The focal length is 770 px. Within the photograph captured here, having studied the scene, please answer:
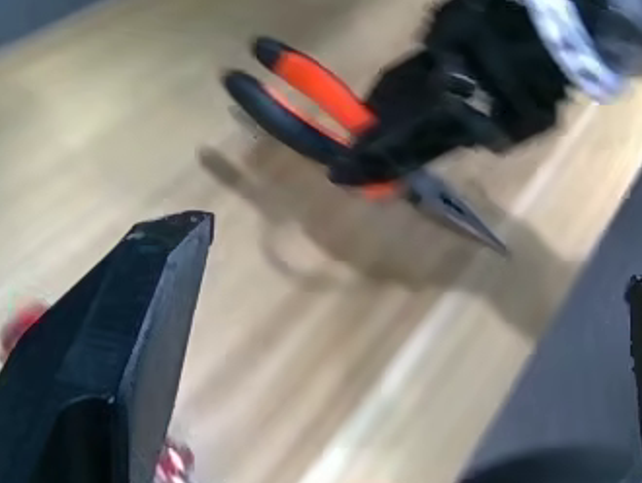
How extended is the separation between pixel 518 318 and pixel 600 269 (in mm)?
969

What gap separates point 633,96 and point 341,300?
0.311 m

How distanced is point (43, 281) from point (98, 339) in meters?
0.257

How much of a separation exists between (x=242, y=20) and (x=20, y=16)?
135 mm

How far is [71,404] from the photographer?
78 mm

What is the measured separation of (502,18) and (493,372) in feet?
0.552

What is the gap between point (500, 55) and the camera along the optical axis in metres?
0.299

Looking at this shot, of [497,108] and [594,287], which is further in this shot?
[594,287]

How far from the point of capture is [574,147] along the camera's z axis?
1.616 ft

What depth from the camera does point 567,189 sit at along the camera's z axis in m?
0.466

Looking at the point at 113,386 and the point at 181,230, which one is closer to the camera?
the point at 113,386

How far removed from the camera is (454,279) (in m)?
0.397

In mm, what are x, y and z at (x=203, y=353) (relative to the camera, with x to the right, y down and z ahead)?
(-50, 47, 329)

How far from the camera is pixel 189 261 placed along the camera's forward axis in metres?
0.112

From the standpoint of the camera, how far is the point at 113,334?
0.088 m

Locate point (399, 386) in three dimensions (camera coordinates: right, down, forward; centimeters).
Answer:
(3.5, 6.6, 34.9)

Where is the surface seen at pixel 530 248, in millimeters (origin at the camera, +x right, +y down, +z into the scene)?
(117, 4, 427)

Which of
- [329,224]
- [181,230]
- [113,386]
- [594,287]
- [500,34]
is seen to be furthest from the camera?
[594,287]

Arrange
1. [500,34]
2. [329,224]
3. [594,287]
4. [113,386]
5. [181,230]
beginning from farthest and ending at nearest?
[594,287]
[329,224]
[500,34]
[181,230]
[113,386]

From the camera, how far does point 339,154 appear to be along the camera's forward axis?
0.342 metres

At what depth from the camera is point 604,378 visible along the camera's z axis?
114.5cm

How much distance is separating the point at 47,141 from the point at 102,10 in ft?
0.299

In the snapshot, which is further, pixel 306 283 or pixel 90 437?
pixel 306 283
